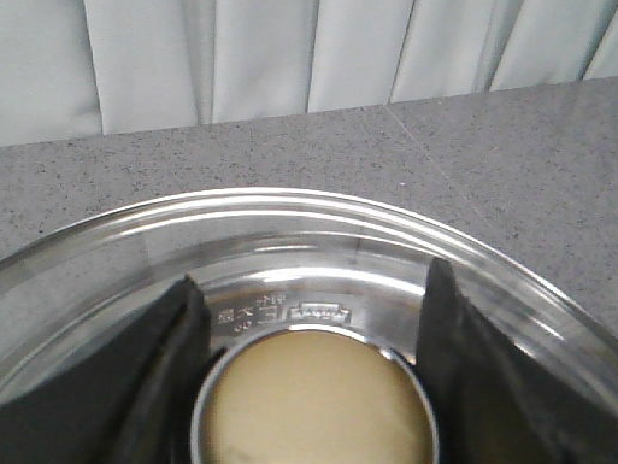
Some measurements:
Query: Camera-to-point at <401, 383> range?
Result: 10.4 cm.
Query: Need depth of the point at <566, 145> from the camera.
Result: 57.8 cm.
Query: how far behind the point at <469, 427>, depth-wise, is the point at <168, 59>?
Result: 38.8 cm.
